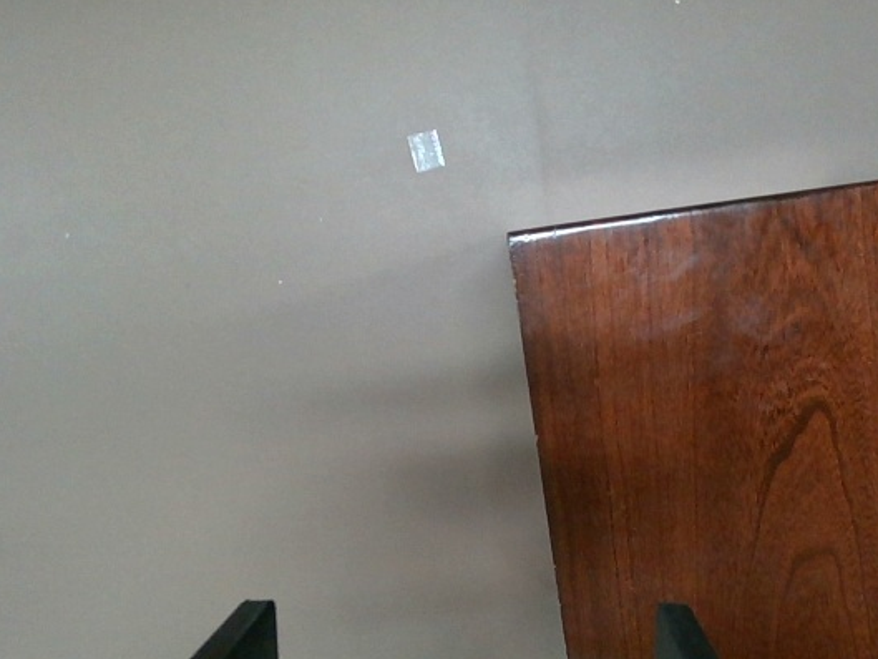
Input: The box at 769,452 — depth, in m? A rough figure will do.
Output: 0.36 metres.
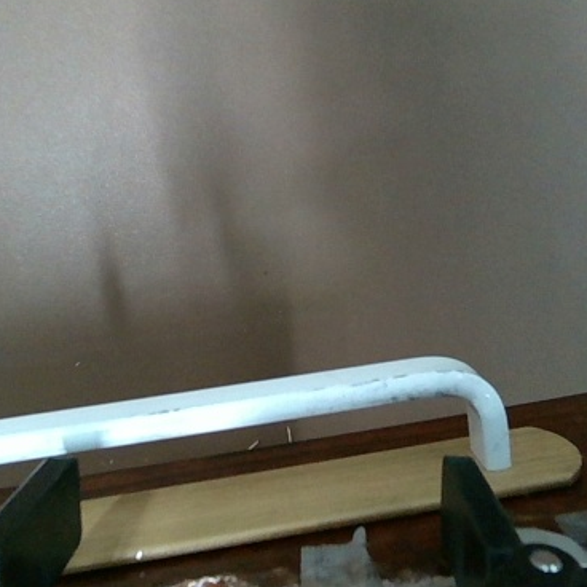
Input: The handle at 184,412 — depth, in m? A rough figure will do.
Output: 0.16 metres.
